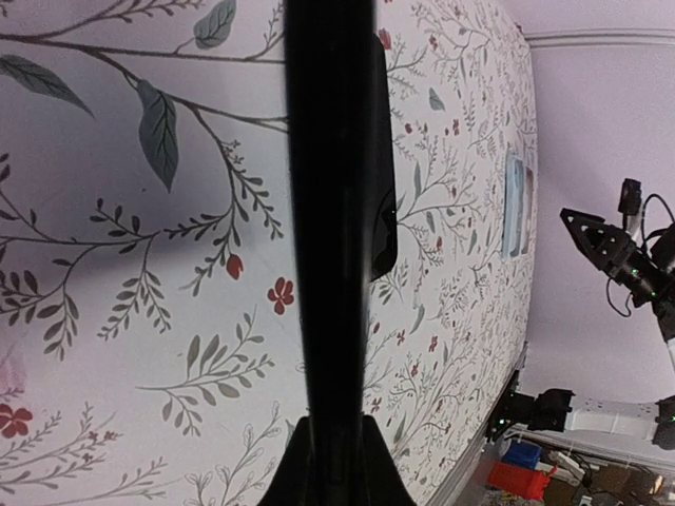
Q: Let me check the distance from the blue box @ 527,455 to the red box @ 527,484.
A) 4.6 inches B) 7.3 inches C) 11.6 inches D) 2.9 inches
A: A)
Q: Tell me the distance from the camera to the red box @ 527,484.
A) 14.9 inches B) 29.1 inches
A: B)
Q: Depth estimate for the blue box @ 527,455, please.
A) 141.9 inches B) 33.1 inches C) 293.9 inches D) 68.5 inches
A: B)
